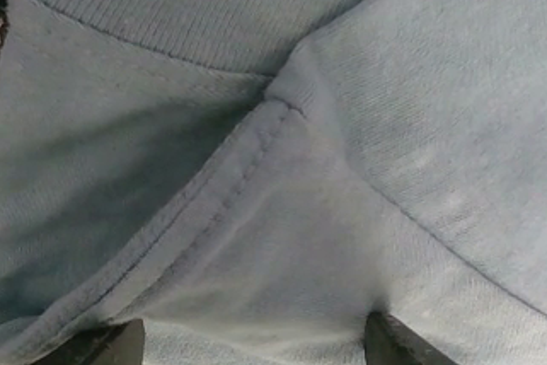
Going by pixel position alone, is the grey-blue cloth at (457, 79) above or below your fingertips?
above
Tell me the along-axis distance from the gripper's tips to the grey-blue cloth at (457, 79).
approx. 2.0 cm
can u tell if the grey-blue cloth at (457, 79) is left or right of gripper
right
